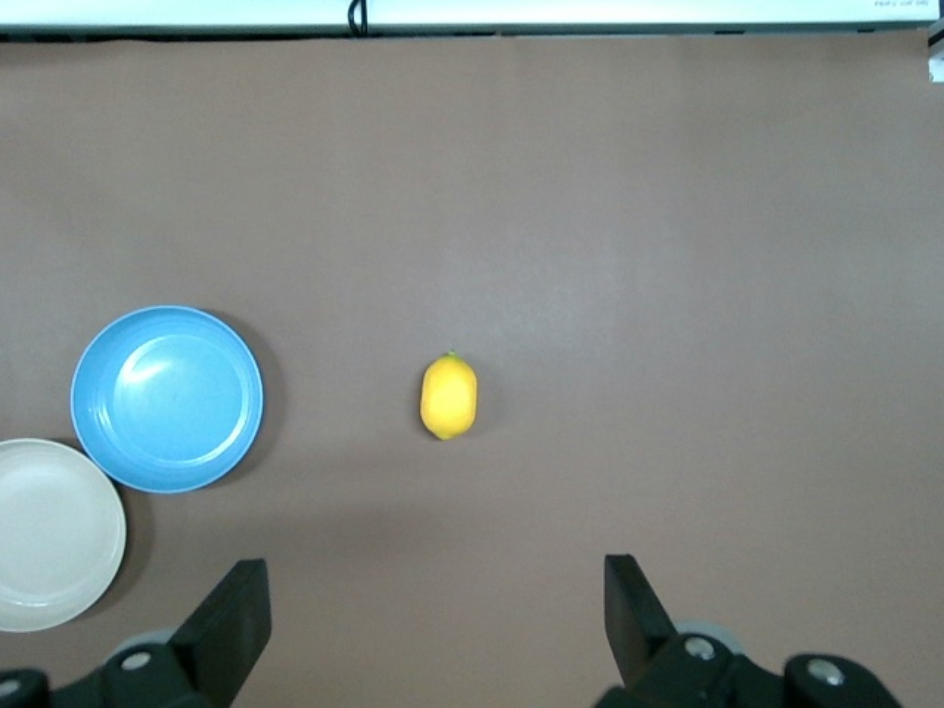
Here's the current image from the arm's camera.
How big is the lemon at [450, 387] along its longest side?
Options: 17.4cm | 8.9cm
8.9cm
Range to the blue plate at [168, 382]?
Options: 172.9cm | 102.9cm | 61.3cm | 36.5cm
61.3cm
the lemon at [450, 387], width
Options: 11.8cm | 5.4cm
5.4cm
Let me check the distance from the lemon at [450, 387] to the blue plate at [168, 382].
Options: 30.8cm | 69.0cm | 103.1cm | 46.1cm
30.8cm
Please work out how wide the blue plate at [168, 382] is.
Options: 27.6cm | 19.5cm
19.5cm
What distance is the lemon at [450, 387] from the camera at?
Options: 252.4cm | 94.3cm | 154.3cm | 57.6cm
57.6cm
